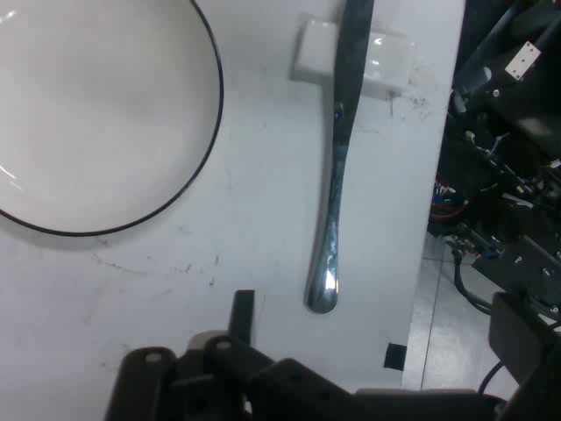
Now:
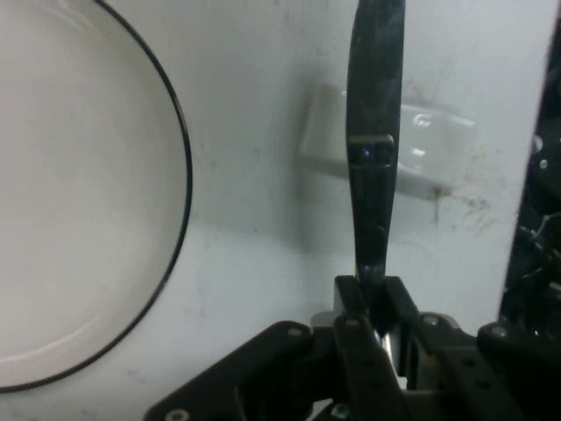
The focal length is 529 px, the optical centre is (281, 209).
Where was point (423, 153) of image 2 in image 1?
[380, 63]
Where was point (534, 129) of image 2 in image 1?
[458, 47]
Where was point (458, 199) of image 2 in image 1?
[406, 99]
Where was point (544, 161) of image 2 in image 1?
[496, 91]
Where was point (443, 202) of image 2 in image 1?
[395, 101]
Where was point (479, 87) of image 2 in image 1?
[419, 18]
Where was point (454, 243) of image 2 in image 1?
[404, 130]
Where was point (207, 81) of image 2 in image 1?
[227, 19]
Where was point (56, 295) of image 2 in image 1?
[130, 174]
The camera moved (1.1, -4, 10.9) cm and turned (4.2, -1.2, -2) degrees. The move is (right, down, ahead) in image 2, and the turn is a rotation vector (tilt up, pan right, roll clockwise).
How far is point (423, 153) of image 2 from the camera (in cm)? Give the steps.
Match in image 1: (380, 63)
Lens distortion: small
With the camera's turn undone = (380, 63) rotated by (-4.2, 1.2, 2) degrees = (394, 107)
Shift in y = 107 − 153 = -46 px
Pixels from centre = 107 − 209 = -102 px
Depth = (focal length × move down − pixels from centre × move ahead) / shift = (529 × (-4) − (-102) × 10.9) / (-46) = (-2116 − (-1111.8)) / (-46) = -1004.2 / (-46) = 21.8 cm
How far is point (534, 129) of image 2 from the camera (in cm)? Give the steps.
Match in image 1: (458, 47)
Lens distortion: small
With the camera's turn undone = (458, 47) rotated by (-4.2, 1.2, 2) degrees = (472, 94)
Shift in x = 472 − 534 = -62 px
Pixels from centre = 472 − 281 = 191 px
Depth = (focal length × move right − pixels from centre × move ahead) / shift = (529 × 1.1 − 191 × 10.9) / (-62) = (581.9 − 2081.9) / (-62) = -1500 / (-62) = 24.2 cm
